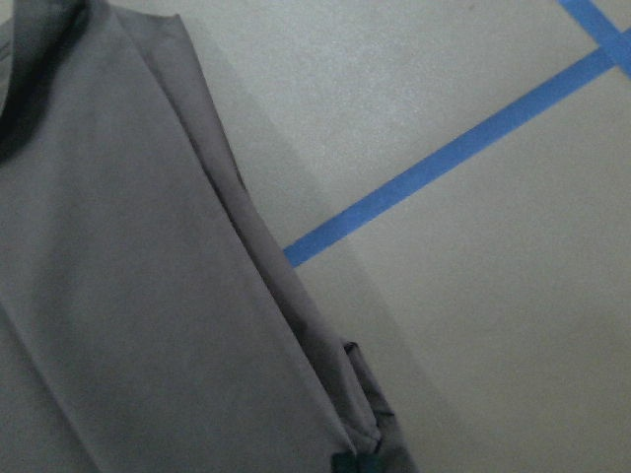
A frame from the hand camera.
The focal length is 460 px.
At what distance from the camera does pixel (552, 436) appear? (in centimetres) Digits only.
16.5
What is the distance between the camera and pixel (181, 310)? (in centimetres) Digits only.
20.0
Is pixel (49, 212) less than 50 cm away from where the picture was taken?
Yes
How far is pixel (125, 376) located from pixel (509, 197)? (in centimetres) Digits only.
18.0
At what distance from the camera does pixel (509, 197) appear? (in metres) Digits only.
0.184
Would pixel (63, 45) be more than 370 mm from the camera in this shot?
No
